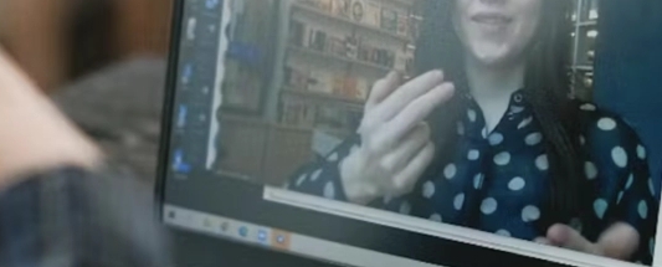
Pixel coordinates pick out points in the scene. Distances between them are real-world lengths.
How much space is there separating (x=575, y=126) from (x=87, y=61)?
276cm

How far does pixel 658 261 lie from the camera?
3.52 ft

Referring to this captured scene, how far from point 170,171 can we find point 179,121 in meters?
0.04

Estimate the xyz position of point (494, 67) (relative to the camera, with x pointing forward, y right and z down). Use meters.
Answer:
(1.09, 0.10, -0.04)

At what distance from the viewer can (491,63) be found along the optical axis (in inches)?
42.9

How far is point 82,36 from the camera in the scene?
3705mm

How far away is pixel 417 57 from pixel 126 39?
108 inches

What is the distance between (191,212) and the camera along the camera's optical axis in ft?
4.01

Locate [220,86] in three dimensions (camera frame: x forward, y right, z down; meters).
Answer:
(1.19, -0.08, -0.03)

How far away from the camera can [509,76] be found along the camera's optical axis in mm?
1084

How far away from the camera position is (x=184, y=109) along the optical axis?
1211 millimetres

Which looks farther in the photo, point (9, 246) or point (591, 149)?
point (591, 149)

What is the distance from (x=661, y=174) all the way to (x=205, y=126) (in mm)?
315

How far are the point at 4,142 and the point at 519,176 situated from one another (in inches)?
21.1

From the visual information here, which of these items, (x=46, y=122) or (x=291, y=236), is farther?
(x=291, y=236)

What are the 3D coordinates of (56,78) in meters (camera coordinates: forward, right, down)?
(3.63, -0.57, -0.11)

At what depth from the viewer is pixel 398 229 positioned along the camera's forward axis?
3.76ft

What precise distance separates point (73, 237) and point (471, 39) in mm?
515

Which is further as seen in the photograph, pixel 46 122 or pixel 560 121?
pixel 560 121

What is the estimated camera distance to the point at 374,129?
1.13 metres

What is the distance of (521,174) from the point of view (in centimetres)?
110
